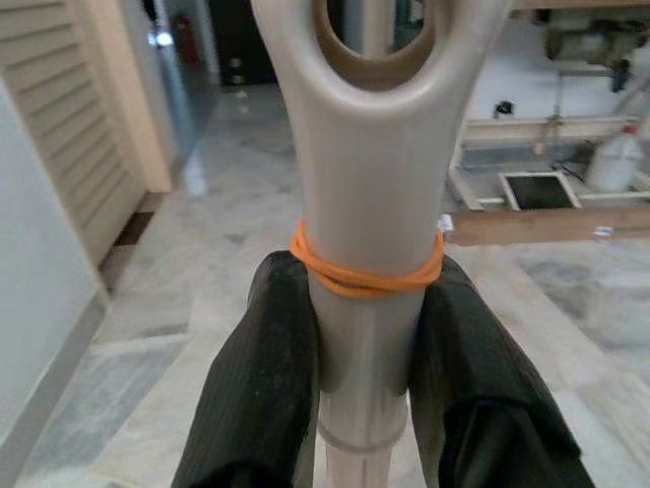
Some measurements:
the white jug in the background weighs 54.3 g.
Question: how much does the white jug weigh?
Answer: 54.3 g

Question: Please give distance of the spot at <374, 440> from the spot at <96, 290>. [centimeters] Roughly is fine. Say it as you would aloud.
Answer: one hundred twenty-three centimetres

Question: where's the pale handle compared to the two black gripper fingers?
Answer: it's between the two black gripper fingers.

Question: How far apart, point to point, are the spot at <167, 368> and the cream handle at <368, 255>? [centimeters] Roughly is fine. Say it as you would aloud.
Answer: one hundred eight centimetres

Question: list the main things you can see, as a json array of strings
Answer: ["pale plastic handle", "rubber band", "black gripper fingers", "marble-look floor", "slatted door", "white jug"]

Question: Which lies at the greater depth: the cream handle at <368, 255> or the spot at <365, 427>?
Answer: the spot at <365, 427>

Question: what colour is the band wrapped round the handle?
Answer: orange

